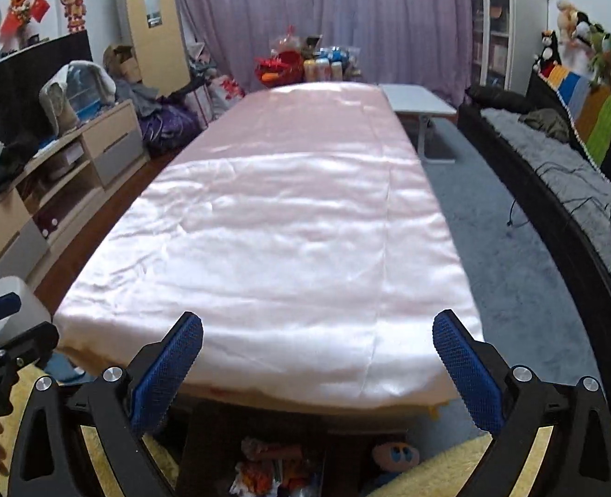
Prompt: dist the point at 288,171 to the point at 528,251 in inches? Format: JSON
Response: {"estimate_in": 33.1}

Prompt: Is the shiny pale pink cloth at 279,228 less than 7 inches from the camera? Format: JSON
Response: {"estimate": false}

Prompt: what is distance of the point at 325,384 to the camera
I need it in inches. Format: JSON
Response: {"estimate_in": 8.7}

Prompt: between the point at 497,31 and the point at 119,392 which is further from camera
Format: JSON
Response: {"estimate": "point at 497,31"}

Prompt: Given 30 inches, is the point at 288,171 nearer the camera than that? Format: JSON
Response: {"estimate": true}

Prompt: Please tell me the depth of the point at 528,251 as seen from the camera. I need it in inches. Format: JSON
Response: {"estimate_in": 29.5}

